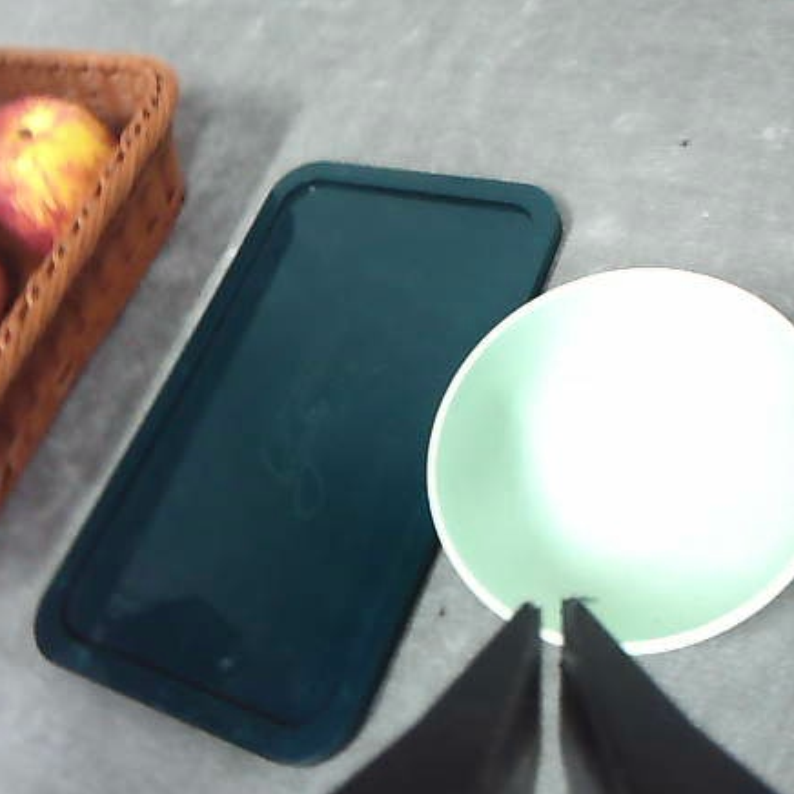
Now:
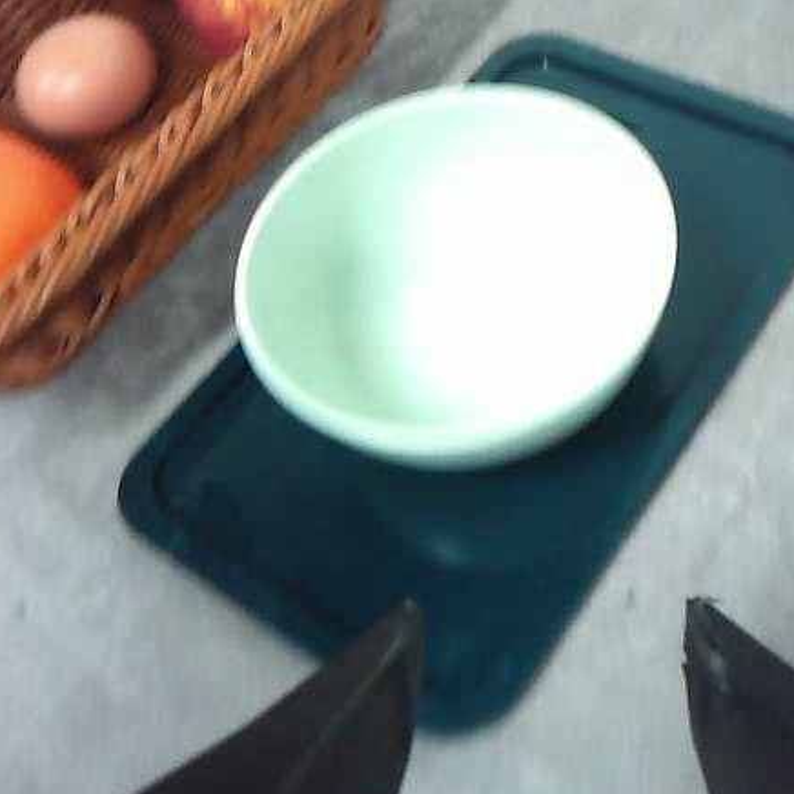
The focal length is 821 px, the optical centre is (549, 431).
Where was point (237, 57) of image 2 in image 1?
[48, 260]
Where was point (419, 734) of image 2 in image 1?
[293, 761]
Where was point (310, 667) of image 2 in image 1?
[204, 736]
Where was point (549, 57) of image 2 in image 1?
[315, 182]
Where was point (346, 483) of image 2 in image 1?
[208, 576]
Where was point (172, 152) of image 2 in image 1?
[10, 351]
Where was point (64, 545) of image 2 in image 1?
[3, 685]
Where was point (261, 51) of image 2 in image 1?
[64, 251]
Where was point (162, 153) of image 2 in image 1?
[3, 354]
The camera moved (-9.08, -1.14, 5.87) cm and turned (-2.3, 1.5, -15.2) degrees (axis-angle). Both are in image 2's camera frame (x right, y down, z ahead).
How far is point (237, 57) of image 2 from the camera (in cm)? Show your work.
Same point in image 1: (48, 260)
Lens distortion: small
Without the rotation = (48, 260) rotated by (2.3, -1.5, 15.2) degrees = (81, 90)
Shift in x = 81 - 237 = -156 px
Pixels from centre = 81 - 549 = -468 px
Depth = (focal length * move right - pixels from centre * move ahead) / shift = (821 * (-9.08) - (-468) * 5.87) / (-156) = (-7454.68 - (-2747.16)) / (-156) = -4707.52 / (-156) = 30.2 cm
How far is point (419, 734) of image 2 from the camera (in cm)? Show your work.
Same point in image 1: (293, 761)
Lens distortion: small
Without the rotation = (293, 761) rotated by (2.3, -1.5, 15.2) degrees = (200, 646)
Shift in x = 200 - 419 = -219 px
Pixels from centre = 200 - 549 = -349 px
Depth = (focal length * move right - pixels from centre * move ahead) / shift = (821 * (-9.08) - (-349) * 5.87) / (-219) = (-7454.68 - (-2048.63)) / (-219) = -5406.05 / (-219) = 24.7 cm
